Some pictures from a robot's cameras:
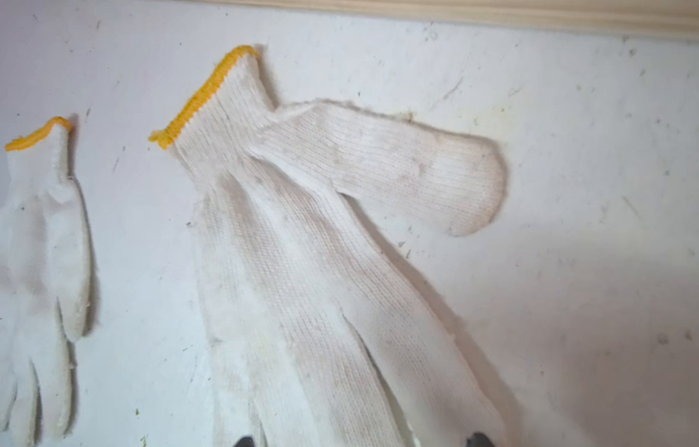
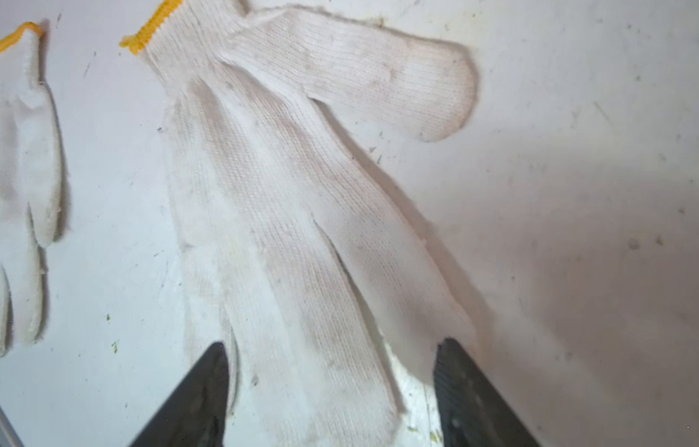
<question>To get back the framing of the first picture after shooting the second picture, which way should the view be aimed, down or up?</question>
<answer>up</answer>
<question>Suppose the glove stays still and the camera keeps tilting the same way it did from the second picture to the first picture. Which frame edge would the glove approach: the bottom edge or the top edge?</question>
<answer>the bottom edge</answer>
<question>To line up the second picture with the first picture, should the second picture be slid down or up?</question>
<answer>down</answer>
